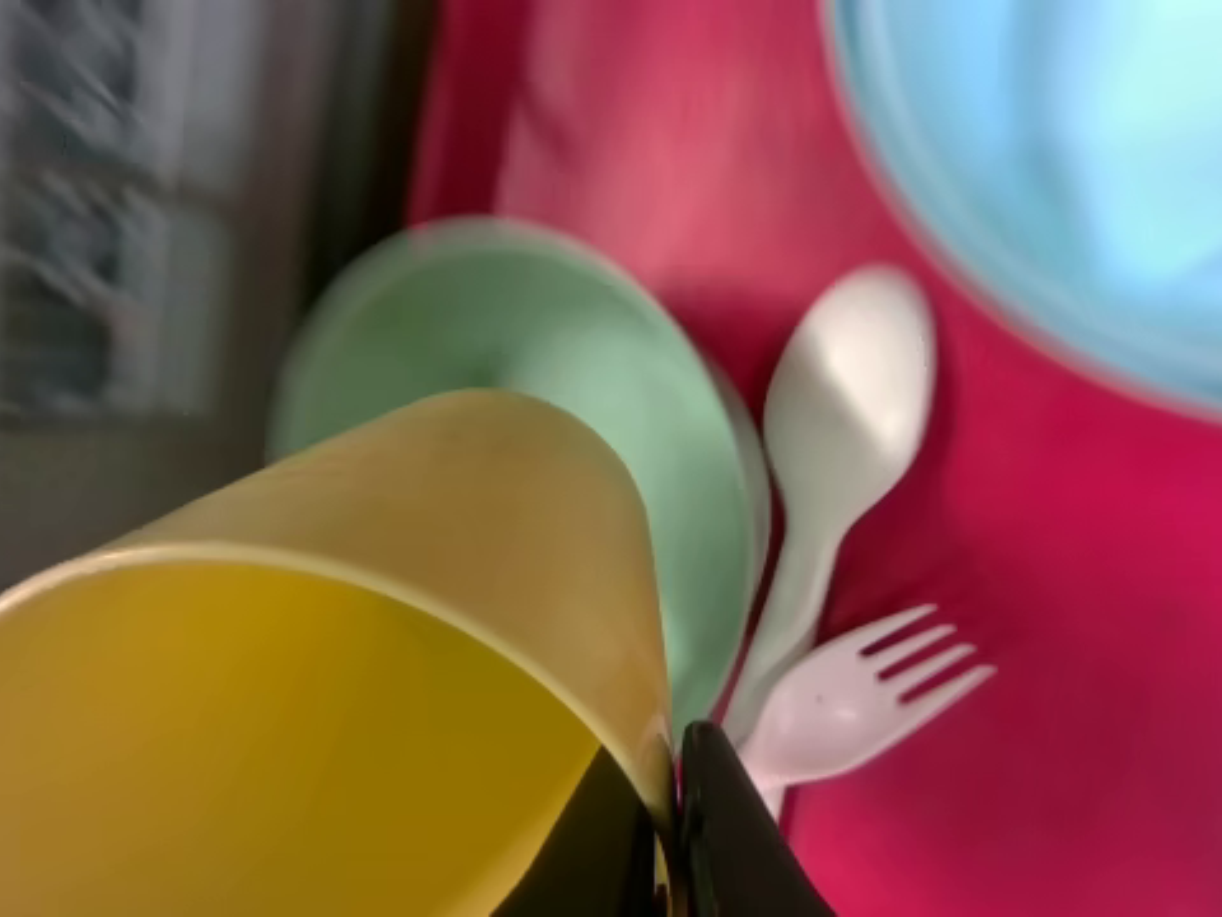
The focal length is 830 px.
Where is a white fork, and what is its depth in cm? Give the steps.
Pixel: (838, 714)
Edge pixels: (823, 645), (888, 748)
Size in the image = √((888 - 823)² + (748 - 645)²) = 122 px
Real size ≈ 2.5 cm
Depth = focal length · real size / size in the image = 830 · 2.5 / 122 = 17.0 cm
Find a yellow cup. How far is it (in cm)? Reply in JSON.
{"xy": [273, 714], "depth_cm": 11.7}
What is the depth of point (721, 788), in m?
0.074
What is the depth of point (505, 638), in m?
0.069
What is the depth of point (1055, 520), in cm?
16.5
